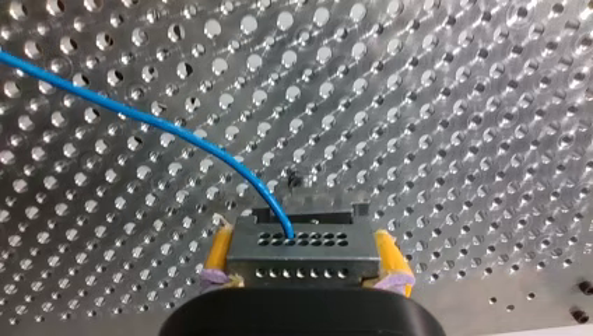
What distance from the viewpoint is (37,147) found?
0.26 m

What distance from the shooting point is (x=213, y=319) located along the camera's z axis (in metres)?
0.08

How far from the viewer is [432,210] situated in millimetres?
285

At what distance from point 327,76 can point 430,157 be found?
0.08m

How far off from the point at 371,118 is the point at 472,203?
0.10 m

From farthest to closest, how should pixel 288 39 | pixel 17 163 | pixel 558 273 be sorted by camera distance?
pixel 558 273 → pixel 17 163 → pixel 288 39

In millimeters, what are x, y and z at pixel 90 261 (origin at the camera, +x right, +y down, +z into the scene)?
(-145, 57, 295)

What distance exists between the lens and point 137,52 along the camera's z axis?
0.23 m

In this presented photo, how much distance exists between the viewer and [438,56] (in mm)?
239

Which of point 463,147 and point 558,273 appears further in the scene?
point 558,273

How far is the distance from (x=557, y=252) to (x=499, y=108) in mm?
127

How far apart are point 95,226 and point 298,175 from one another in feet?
0.46

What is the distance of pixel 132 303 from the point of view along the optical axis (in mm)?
314

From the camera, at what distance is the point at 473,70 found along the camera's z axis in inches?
9.57

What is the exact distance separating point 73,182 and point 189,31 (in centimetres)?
12.3

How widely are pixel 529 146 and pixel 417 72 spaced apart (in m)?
0.09

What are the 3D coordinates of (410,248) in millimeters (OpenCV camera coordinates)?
(79, 49, 298)

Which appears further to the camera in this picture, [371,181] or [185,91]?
[371,181]

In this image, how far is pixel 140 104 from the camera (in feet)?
0.81

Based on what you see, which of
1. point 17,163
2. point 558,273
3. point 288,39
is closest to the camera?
point 288,39

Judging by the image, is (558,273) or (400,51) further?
(558,273)

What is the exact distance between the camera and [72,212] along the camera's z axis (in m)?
0.28

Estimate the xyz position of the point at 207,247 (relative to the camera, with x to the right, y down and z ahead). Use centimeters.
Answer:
(-6.3, 4.7, 29.3)
